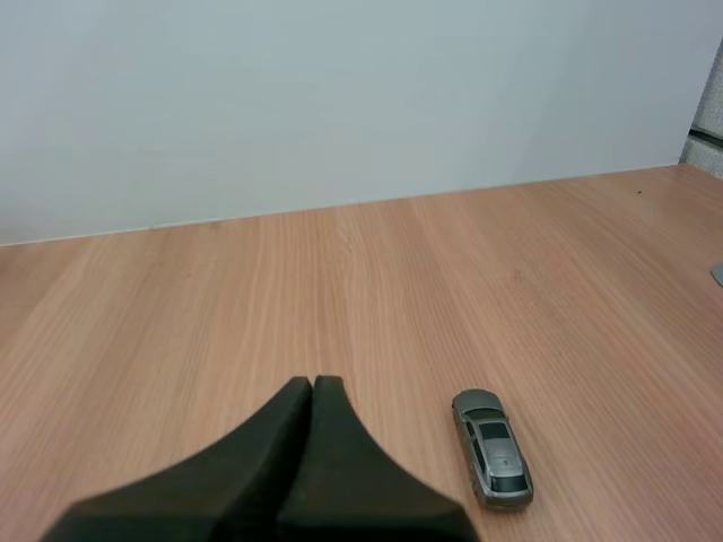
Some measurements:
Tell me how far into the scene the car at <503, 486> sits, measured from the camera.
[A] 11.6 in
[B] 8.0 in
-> [B]
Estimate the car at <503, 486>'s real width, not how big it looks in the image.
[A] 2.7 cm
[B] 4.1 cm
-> [A]
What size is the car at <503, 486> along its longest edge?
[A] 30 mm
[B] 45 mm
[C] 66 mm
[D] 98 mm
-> [C]
